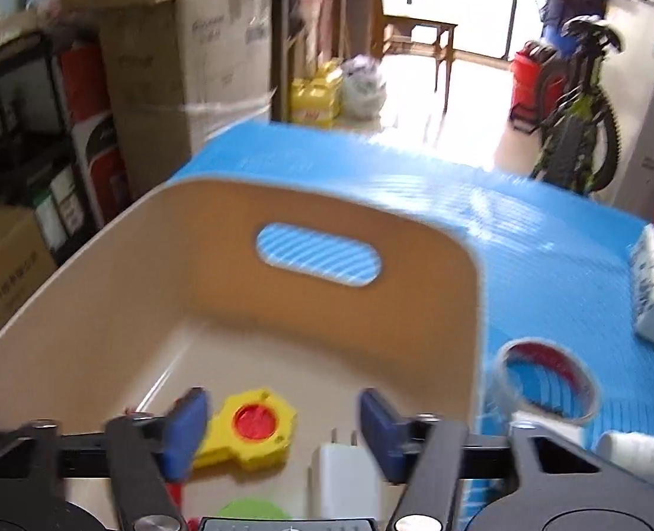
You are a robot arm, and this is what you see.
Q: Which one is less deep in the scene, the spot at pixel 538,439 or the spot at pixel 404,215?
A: spot at pixel 538,439
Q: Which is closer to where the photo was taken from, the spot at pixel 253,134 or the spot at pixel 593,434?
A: spot at pixel 593,434
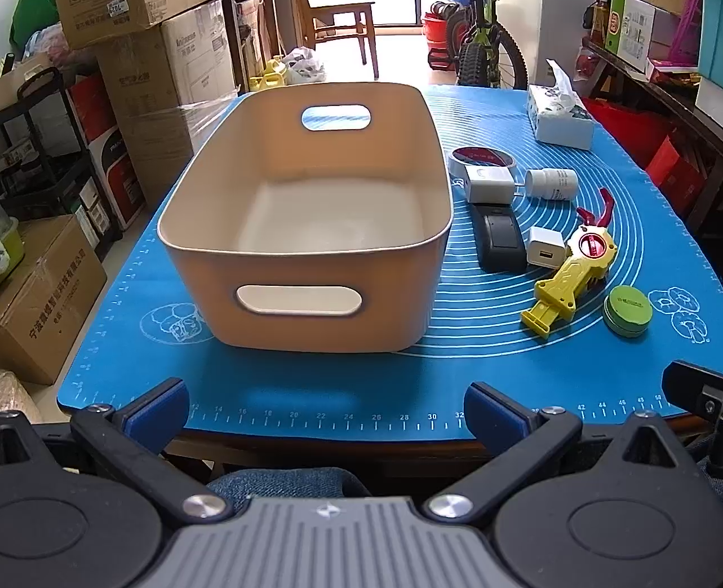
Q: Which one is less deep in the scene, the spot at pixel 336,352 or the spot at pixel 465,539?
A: spot at pixel 465,539
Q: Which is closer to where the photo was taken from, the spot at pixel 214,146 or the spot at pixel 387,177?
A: spot at pixel 214,146
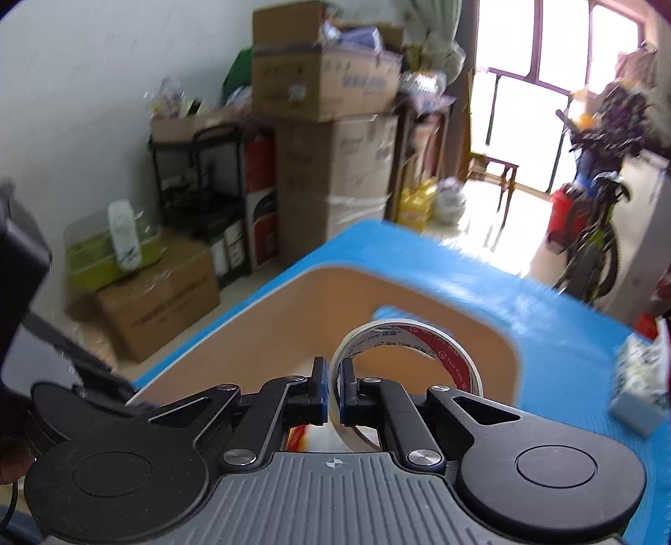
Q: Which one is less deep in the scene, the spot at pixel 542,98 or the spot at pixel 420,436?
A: spot at pixel 420,436
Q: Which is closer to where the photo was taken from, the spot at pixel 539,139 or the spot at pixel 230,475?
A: spot at pixel 230,475
